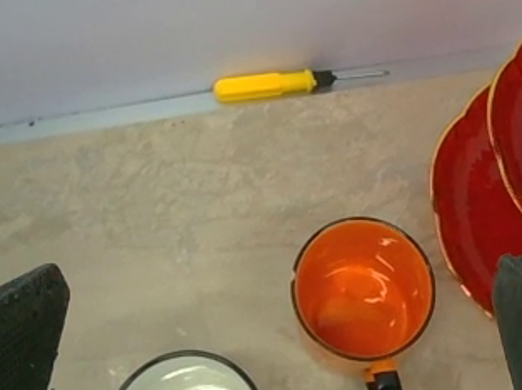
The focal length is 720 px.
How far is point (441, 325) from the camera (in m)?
0.509
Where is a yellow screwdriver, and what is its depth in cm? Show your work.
Location: (281, 84)
Endpoints: (214, 92), (388, 72)
Apparent size = sqrt((388 - 214)**2 + (92 - 72)**2) = 175 px
True size ~ 14.7 cm
Distance from the camera = focal length * true size / apparent size = 720 * 14.7 / 175 = 60.5 cm
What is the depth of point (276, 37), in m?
0.568
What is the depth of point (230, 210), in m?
0.544
